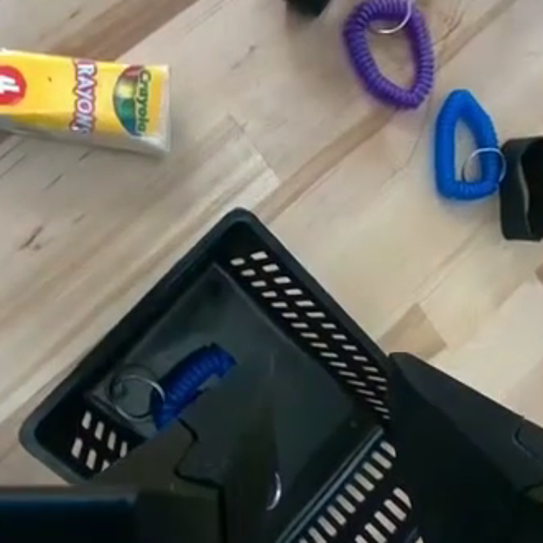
> What's the end-to-end length of the blue coil at pixel (463, 109)? Reply in plain English.
Around 5.6 cm long.
> How much distance separates the camera from the yellow Crayola crayon packet? Reply in plain English.
Looks like 20.8 cm.
> Give me the range from the camera to the blue coil at pixel (463, 109). Reply in plain English.
Depth: 28.2 cm.
